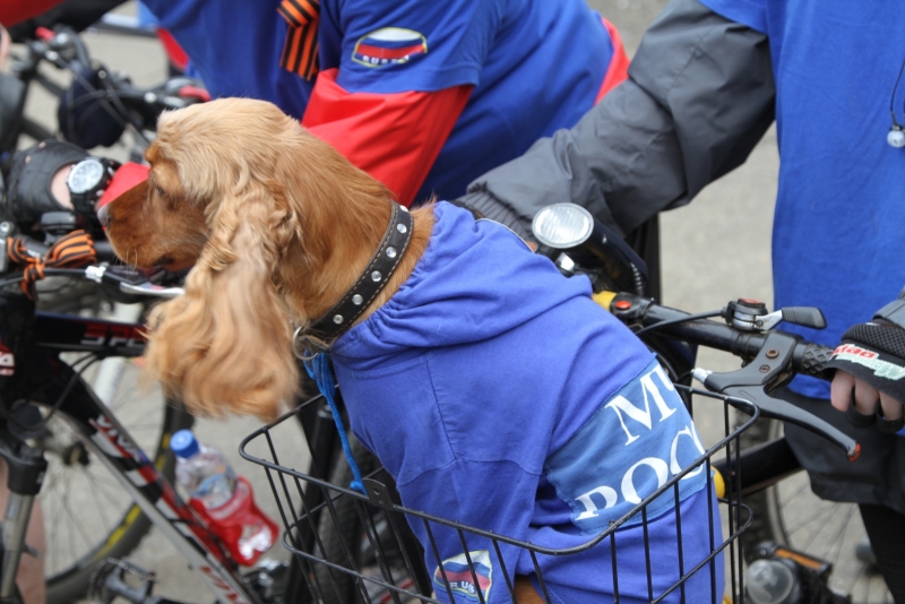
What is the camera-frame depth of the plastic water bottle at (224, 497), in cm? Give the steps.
Opposite edges: (172, 435), (266, 551)
True size across the view ≈ 17.4 cm
Apparent size = √((266 − 172)² + (551 − 435)²) = 149 px
Focal length ≈ 2190 px
Distance = focal length × true size / apparent size = 2190 × 17.4 / 149 = 255.7 cm
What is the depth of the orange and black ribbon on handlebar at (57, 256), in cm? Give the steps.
Opposite edges: (11, 260), (95, 250)
True size across the view ≈ 8.4 cm
Apparent size = √((95 − 11)² + (260 − 250)²) = 85 px
Distance = focal length × true size / apparent size = 2190 × 8.4 / 85 = 216.4 cm
